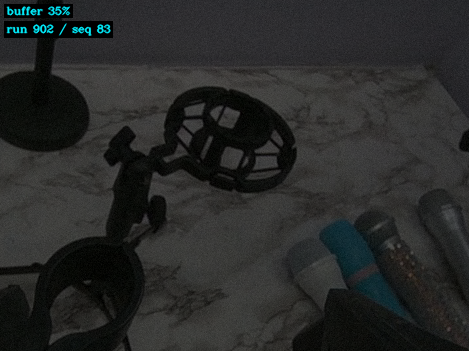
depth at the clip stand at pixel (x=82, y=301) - 0.473 m.
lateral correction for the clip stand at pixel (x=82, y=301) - 0.101 m left.
